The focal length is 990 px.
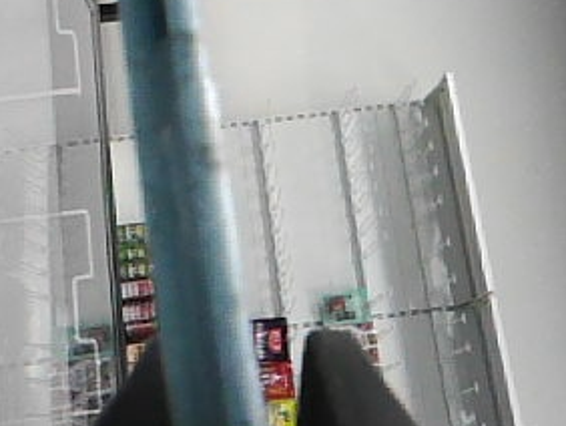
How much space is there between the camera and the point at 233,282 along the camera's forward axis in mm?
97

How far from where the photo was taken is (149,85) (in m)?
0.100

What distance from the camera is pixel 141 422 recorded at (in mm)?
94

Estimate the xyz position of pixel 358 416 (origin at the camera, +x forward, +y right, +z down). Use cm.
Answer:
(9.7, 0.7, 2.0)

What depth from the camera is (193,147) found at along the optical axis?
0.319ft

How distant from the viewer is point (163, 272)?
9.6 centimetres

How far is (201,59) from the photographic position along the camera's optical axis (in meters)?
0.102

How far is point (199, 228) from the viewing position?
95 millimetres

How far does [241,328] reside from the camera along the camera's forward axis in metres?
0.097

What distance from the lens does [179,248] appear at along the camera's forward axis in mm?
95
